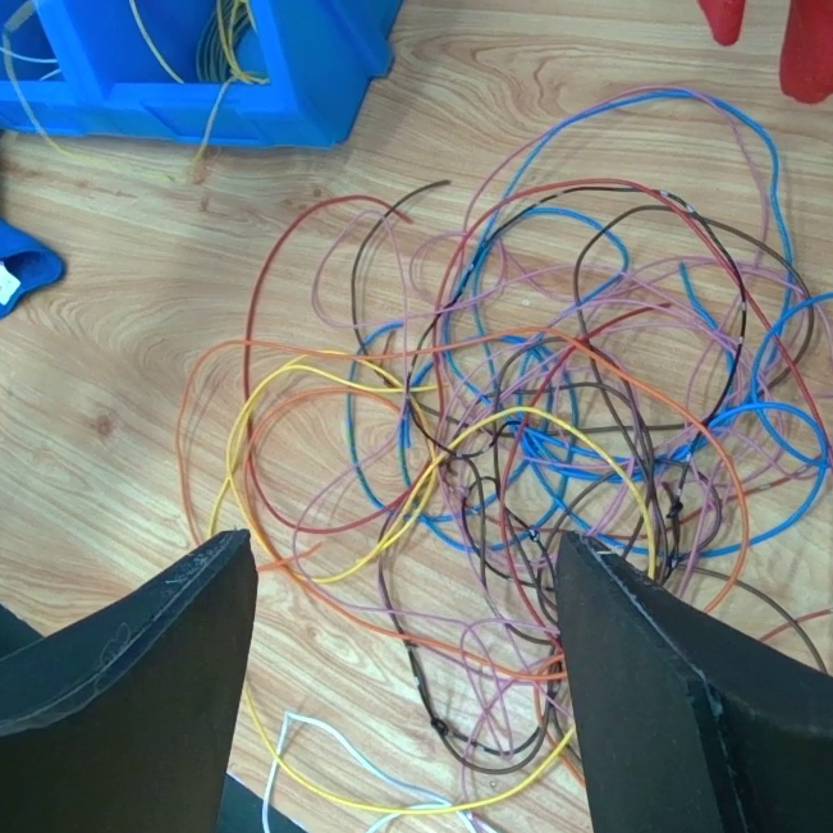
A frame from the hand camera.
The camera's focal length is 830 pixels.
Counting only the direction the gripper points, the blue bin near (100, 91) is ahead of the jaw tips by 14 in.
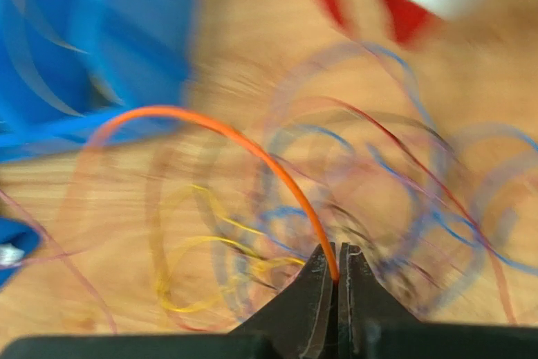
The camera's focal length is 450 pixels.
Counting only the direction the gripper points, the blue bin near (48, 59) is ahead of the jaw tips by 12 in.
